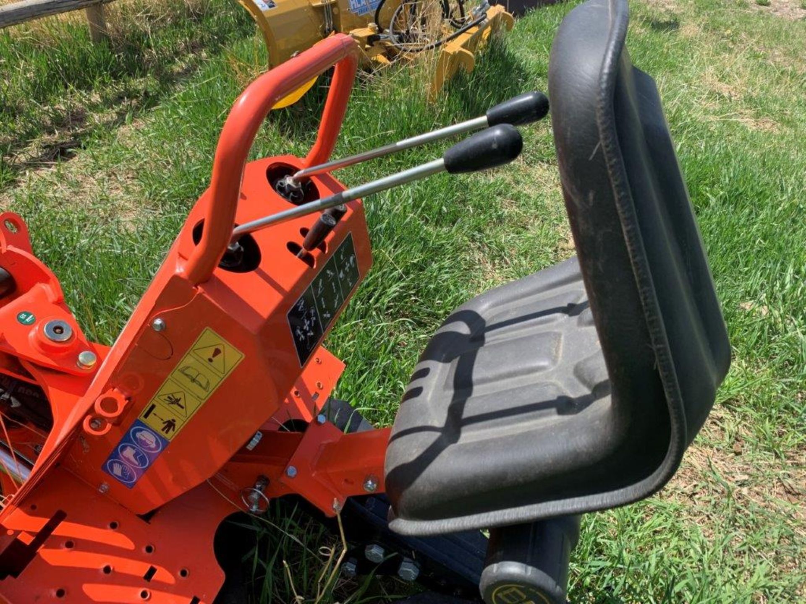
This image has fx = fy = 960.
Q1. Using depth, how far is the yellow warning decal at (x=191, y=383) from the seat cushion at (x=500, y=405)?
1: 14 inches
2: 64 inches
3: 30 inches
4: 7 inches
A1. 1

Q2. Using depth, how far is the black control diagram decal at (x=323, y=300) from pixel (x=574, y=499)?
1: 16 inches
2: 30 inches
A2. 1

Q3. For this image, determine the depth of the orange tubular handle at (x=248, y=131).
1: 40 inches
2: 18 inches
A3. 1

Q4. is the black control diagram decal at (x=323, y=300) closer than 23 inches to the camera
1: Yes
2: No
A4. 2

Q5. How far off is the metal linkage rod at (x=452, y=162) from whoever took this picture?
1: 22 inches
2: 40 inches
3: 72 inches
4: 132 inches
A5. 2

